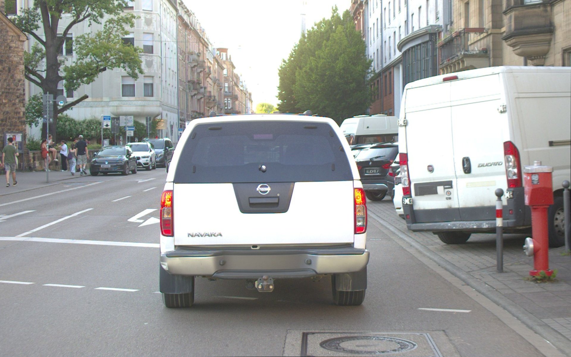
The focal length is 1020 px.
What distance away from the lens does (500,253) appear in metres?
13.6

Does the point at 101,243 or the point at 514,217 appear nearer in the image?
the point at 514,217

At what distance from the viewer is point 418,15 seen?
68800 millimetres

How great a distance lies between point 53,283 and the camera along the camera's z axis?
11.2 metres

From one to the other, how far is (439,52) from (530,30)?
2360cm

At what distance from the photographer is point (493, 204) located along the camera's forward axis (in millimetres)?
13480

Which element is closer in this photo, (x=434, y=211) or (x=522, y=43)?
(x=434, y=211)

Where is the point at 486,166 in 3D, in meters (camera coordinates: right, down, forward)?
(2.68, -0.11, 13.47)

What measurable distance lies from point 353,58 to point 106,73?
1959 centimetres

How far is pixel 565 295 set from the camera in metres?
9.75

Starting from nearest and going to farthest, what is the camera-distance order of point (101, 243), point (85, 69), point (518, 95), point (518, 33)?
point (518, 95) → point (101, 243) → point (518, 33) → point (85, 69)

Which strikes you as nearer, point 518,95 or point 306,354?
point 306,354

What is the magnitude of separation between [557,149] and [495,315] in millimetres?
5081

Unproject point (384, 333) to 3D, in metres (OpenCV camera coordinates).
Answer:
(0.80, 1.25, 8.10)

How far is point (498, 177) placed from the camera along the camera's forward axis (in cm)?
1334

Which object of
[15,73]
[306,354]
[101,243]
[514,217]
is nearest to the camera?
[306,354]

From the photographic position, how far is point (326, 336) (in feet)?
26.0

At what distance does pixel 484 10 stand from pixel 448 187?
30185 mm

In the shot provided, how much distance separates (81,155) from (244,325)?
135 ft

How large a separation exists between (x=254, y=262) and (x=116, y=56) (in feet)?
212

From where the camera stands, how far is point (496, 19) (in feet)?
133

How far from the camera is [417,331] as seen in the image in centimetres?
818

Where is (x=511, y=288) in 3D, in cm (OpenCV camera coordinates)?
(231, 114, 1034)
